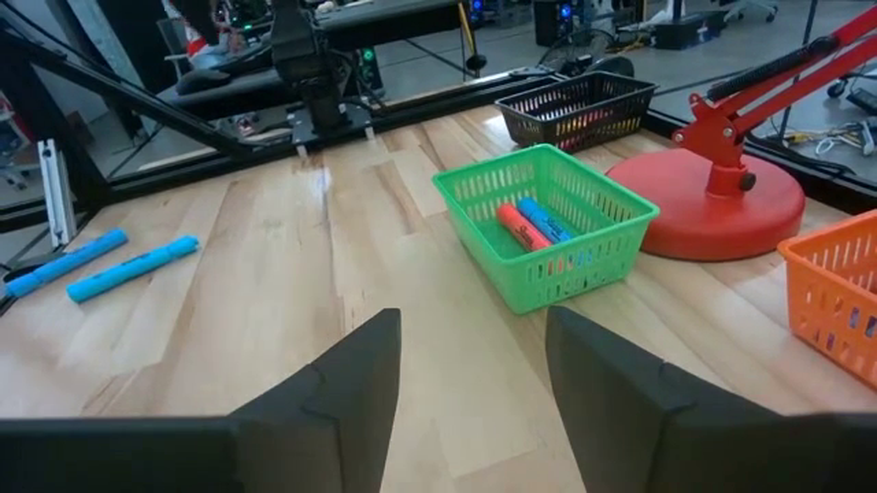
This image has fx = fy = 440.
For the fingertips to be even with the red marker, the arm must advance twenty-four centimetres.
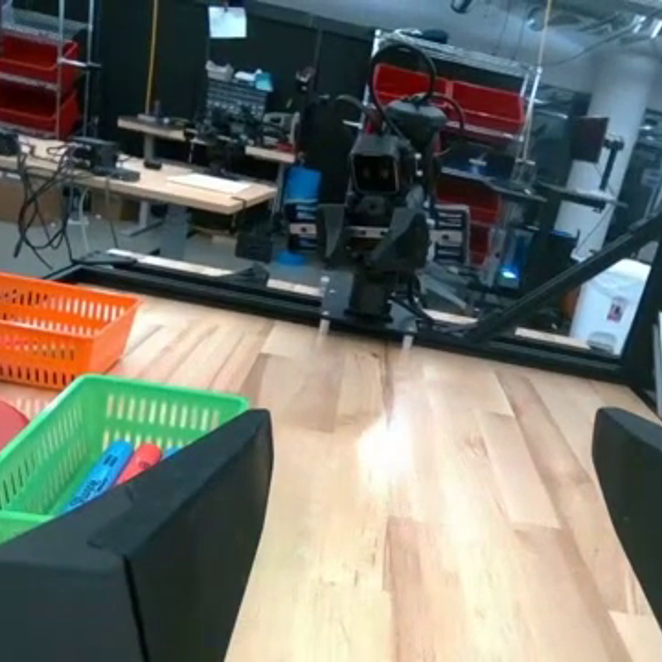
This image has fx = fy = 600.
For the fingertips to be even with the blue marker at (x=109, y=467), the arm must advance twenty-two centimetres.
